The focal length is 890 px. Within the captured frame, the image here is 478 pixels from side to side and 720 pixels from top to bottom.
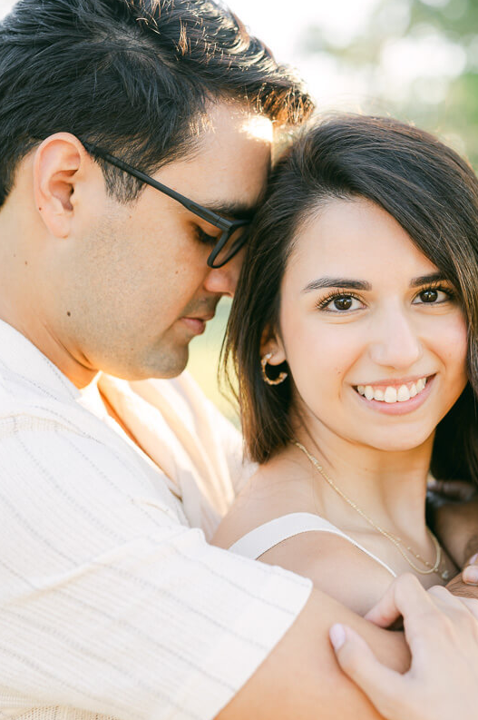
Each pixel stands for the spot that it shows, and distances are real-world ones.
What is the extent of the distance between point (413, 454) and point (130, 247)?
1.06m

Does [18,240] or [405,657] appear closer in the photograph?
[405,657]

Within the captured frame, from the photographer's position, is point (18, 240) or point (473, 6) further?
point (473, 6)

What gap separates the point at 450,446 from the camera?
2.96 meters

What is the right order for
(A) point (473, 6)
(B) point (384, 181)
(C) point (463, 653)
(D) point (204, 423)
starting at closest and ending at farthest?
(C) point (463, 653), (B) point (384, 181), (D) point (204, 423), (A) point (473, 6)

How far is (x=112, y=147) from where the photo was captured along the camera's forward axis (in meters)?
2.47

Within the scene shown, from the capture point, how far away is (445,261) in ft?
7.65

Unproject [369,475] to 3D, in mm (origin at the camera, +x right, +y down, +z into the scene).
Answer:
(391, 344, 2634)

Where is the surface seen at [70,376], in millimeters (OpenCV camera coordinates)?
(-498, 48, 2645)

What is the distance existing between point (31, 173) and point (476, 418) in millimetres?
1551

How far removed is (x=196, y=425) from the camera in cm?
319

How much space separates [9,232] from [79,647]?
4.30 ft

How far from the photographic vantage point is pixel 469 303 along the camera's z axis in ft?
7.90

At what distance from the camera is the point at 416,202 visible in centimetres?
233

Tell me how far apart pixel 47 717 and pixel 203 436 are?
1419mm

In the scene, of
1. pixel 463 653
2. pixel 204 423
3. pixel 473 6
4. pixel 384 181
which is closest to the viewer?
pixel 463 653

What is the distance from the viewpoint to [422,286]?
233cm

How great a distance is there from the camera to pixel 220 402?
1174 cm

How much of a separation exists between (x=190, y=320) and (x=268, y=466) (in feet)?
1.69

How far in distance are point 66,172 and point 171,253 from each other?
0.36 meters

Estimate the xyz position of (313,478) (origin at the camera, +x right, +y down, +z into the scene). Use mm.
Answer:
(216, 342, 2568)

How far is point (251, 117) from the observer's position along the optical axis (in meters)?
2.62

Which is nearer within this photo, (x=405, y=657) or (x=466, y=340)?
(x=405, y=657)
